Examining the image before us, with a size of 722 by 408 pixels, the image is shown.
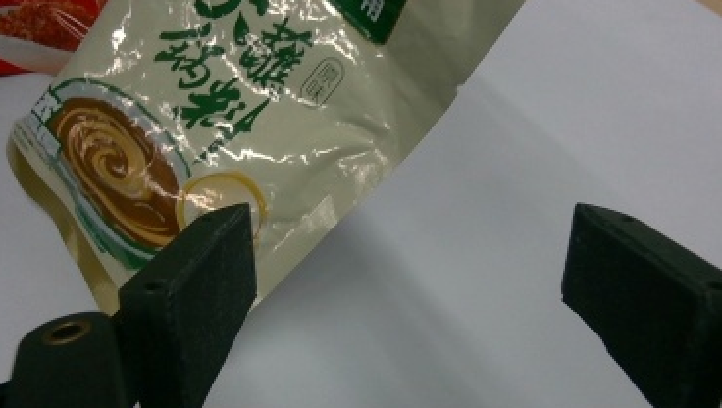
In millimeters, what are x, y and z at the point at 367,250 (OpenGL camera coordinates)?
(3, -19, -177)

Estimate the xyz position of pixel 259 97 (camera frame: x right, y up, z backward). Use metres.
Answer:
(-0.032, 0.034, -0.136)

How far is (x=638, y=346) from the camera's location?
7.6cm

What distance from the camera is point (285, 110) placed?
0.135 meters

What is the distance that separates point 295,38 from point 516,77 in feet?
0.520

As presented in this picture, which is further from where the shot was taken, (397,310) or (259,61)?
(397,310)

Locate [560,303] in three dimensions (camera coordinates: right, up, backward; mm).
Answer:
(82, -41, -173)

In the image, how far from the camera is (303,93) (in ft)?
0.440

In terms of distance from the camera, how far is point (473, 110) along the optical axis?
22.5cm

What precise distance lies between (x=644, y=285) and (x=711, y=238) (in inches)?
6.71

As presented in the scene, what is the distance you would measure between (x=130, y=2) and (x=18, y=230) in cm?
9.7

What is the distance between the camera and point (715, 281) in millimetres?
64

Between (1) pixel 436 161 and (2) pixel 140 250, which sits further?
(1) pixel 436 161

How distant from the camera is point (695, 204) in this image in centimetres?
20.7

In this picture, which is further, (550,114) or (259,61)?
(550,114)

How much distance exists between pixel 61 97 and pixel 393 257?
0.435ft

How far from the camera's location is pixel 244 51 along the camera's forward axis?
0.137 metres

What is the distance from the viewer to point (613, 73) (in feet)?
0.832

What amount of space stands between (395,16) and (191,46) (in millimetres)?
68

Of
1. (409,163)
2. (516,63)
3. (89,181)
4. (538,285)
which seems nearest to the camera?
(89,181)

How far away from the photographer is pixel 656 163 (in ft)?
0.719

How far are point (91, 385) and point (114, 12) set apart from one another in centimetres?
13.6

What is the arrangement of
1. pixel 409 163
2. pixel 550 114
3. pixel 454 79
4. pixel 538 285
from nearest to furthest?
pixel 454 79 → pixel 538 285 → pixel 409 163 → pixel 550 114
